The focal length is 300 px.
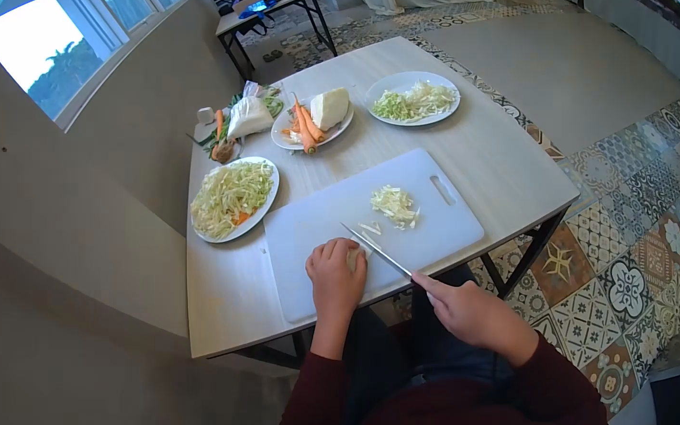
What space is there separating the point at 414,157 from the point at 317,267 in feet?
0.96

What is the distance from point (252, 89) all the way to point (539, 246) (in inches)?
34.44

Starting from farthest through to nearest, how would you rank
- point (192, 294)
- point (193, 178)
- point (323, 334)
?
point (193, 178)
point (192, 294)
point (323, 334)

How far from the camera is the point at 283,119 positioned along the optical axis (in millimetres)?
713

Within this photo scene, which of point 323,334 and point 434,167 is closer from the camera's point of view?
point 323,334

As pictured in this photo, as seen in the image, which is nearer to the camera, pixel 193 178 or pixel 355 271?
pixel 355 271

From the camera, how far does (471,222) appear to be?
1.491 feet

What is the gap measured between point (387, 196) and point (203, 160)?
0.55m

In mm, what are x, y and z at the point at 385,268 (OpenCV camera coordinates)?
(70, 86, 446)

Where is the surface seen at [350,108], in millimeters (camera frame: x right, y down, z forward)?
(28, -244, 661)

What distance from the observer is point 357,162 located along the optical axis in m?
0.60

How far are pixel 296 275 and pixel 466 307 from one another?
286mm

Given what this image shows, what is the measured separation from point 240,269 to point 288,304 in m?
0.13

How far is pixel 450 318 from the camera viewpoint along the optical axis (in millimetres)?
309

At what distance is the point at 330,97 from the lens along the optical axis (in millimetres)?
606

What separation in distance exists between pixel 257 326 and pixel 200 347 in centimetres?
12.7

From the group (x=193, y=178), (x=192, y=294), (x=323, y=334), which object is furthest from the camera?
(x=193, y=178)

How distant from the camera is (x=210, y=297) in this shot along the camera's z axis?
51.0cm

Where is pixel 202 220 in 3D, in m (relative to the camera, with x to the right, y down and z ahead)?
(-0.290, 0.015, 0.575)

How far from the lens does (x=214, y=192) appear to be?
1.849 feet

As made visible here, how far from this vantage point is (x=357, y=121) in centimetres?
67.8

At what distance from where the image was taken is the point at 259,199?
0.58 m
